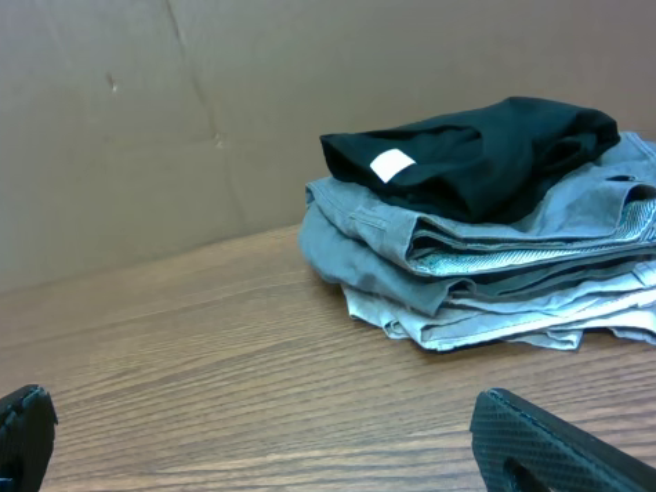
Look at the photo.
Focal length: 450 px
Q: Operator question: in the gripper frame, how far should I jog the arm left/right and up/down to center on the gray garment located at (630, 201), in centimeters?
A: right by 24.4 centimeters, down by 2.4 centimeters
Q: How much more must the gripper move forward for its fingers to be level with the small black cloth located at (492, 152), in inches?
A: approximately 10.8 inches
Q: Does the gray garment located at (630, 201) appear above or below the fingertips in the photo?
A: above
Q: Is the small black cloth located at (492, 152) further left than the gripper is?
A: nope
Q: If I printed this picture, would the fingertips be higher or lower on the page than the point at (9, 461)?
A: higher
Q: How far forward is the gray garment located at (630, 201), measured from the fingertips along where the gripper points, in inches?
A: approximately 8.4 inches
